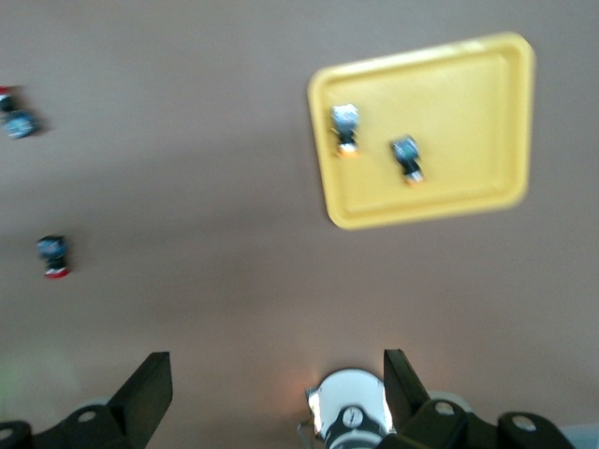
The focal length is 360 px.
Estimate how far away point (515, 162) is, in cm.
59.6
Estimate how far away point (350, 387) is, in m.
0.752
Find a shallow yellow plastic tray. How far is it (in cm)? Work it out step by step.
Location: (460, 95)
Endpoints: (317, 150), (530, 116)
Apparent size = sqrt((530 - 317)^2 + (150 - 116)^2) = 216 px
Physical size ≈ 33.9 cm
Depth = focal length * physical size / apparent size = 360 * 33.9 / 216 = 56.5 cm
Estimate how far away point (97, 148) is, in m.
0.626
